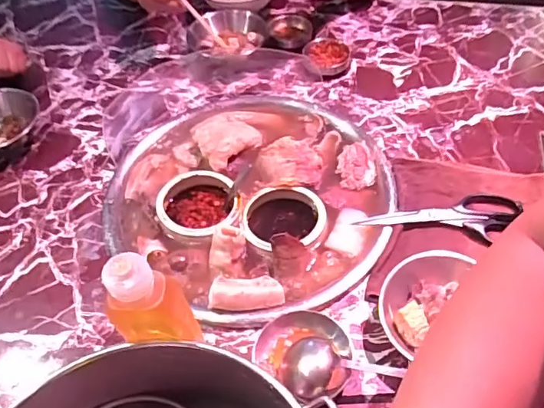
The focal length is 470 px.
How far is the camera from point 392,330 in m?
0.555

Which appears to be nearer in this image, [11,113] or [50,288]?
[50,288]

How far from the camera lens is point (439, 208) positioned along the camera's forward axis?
0.679 meters

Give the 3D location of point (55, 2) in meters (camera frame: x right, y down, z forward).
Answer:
(-0.467, -0.429, 1.109)

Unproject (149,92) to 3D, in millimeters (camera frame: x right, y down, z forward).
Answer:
(-221, -198, 899)

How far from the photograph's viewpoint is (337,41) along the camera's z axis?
980 millimetres

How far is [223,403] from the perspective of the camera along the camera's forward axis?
597 mm

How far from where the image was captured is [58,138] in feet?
2.768

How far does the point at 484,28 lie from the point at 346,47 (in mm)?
316

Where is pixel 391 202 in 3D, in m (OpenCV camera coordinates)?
(0.183, -0.001, 0.708)

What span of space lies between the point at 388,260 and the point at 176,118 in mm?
449

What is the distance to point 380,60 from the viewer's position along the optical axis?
958 mm

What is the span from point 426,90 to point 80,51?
681mm

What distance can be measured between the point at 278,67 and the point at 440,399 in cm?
77.3

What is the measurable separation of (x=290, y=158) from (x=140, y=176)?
241 millimetres

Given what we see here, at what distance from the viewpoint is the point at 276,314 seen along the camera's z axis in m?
0.600

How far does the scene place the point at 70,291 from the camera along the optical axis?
64.6 centimetres

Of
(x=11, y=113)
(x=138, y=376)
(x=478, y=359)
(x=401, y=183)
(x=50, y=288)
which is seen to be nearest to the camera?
(x=478, y=359)

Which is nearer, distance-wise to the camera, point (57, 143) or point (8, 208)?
point (8, 208)

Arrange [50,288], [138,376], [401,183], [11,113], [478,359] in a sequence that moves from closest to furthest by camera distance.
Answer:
1. [478,359]
2. [138,376]
3. [50,288]
4. [401,183]
5. [11,113]

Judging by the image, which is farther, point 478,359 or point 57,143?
point 57,143

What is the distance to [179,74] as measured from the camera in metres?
0.926

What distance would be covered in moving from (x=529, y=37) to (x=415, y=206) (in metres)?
0.556
